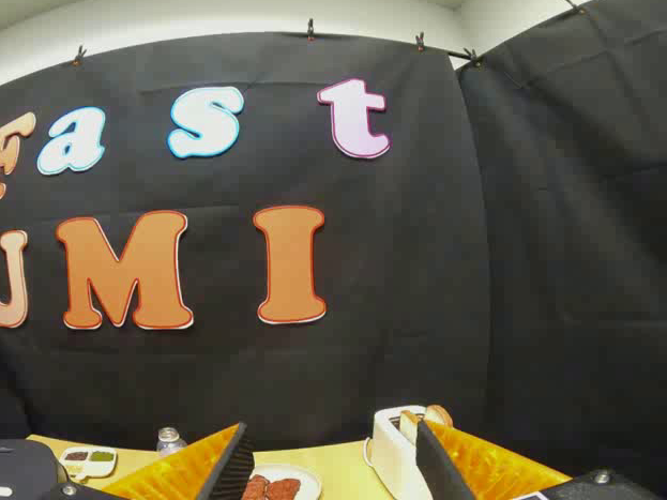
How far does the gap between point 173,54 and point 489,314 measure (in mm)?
1269

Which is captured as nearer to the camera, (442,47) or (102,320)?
(102,320)

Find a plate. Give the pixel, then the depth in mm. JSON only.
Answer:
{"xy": [307, 494], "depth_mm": 516}

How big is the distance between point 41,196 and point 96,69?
46.5 centimetres

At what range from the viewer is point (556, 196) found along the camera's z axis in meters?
0.729

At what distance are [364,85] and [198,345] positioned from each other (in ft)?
3.013

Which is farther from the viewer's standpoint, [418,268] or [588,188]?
[418,268]

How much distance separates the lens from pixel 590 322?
2.005ft

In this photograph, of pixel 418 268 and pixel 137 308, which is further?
pixel 418 268

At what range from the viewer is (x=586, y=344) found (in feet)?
2.004

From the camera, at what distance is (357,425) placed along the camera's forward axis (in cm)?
82.9

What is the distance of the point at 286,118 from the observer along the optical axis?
836 mm

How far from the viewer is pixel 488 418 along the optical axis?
0.834 meters

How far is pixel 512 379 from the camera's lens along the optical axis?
0.795 metres

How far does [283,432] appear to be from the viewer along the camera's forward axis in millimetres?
781

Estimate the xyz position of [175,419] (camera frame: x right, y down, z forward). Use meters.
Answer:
(-0.414, 0.491, 0.720)

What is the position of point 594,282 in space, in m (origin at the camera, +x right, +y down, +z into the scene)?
(0.598, 0.069, 0.615)

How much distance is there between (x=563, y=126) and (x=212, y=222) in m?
0.932
